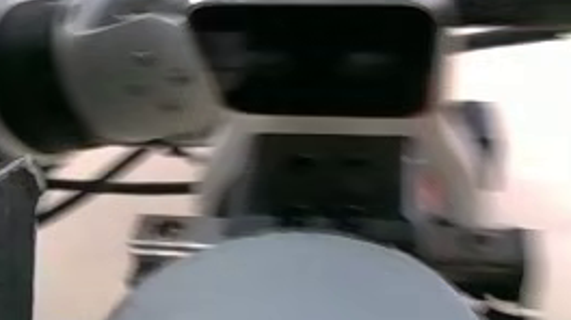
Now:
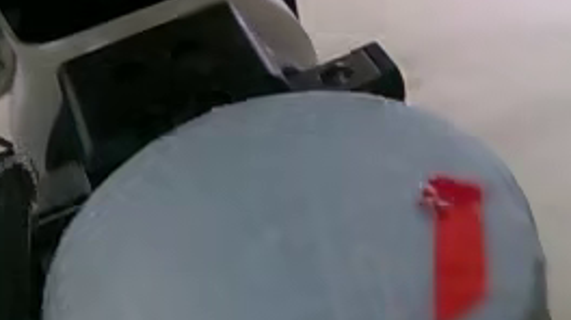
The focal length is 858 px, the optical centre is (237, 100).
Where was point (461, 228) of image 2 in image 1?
moved
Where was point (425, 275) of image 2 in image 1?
moved
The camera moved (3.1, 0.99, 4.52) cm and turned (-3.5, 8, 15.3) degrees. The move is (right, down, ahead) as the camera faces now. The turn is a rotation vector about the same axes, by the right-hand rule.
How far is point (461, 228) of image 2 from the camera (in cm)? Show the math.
Same point in image 1: it moved, so can't triangulate
Estimated depth ≈ 7.7 cm
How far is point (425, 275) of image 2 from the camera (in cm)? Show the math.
Same point in image 1: it moved, so can't triangulate
Estimated depth ≈ 7.4 cm
